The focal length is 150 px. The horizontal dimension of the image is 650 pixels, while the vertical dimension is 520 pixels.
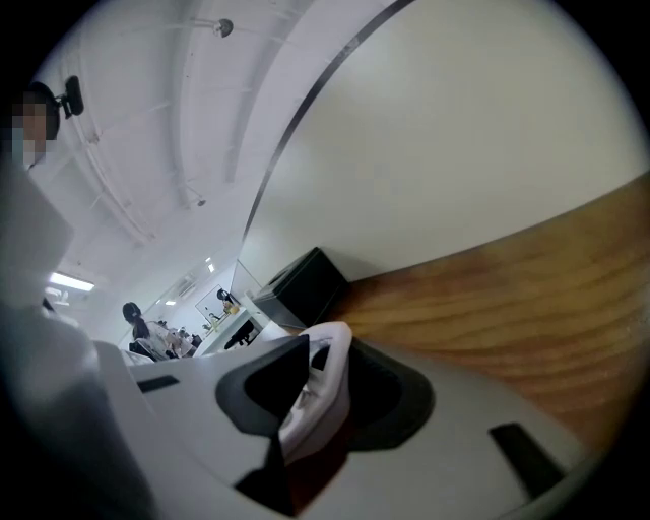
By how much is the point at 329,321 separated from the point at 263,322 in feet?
2.233

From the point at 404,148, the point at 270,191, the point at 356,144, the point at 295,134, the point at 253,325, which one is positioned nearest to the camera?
the point at 404,148

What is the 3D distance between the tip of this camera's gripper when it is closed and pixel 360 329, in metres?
0.093

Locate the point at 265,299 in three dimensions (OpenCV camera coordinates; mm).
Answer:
(-108, 69, 258)

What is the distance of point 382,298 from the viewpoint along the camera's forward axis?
7.79 inches

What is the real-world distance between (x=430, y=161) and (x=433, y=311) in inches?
5.82

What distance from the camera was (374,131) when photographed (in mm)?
130

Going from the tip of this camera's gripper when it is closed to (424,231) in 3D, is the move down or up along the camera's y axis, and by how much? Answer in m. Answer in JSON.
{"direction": "up", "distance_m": 0.089}

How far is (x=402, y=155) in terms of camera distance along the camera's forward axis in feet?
0.432

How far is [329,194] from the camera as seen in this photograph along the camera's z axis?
8.28 inches

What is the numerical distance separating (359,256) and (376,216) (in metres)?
0.079

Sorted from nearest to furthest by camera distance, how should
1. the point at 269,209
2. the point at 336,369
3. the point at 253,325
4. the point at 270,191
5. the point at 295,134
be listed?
the point at 336,369 < the point at 295,134 < the point at 270,191 < the point at 269,209 < the point at 253,325

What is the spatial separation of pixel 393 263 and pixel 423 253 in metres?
0.047

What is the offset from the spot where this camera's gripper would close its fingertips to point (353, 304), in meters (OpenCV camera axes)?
(0.050, 0.015, 0.127)

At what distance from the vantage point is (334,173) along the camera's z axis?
0.609ft

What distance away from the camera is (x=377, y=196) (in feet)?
0.575

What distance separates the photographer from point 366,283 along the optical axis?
0.845ft

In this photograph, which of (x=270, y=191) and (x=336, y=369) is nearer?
(x=336, y=369)

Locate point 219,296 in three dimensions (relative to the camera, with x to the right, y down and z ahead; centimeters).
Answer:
(-174.3, 57.8, 218.1)

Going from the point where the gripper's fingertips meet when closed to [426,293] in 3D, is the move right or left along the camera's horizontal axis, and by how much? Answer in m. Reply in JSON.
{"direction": "right", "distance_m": 0.117}

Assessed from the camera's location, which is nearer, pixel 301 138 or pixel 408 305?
pixel 408 305

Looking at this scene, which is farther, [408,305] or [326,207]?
[326,207]

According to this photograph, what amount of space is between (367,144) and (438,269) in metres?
0.167

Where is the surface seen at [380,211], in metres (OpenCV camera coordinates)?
(0.069, -0.063, 0.185)

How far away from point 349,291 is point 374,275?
2.11 inches

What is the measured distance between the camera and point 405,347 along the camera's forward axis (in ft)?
0.386

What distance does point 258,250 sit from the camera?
466 millimetres
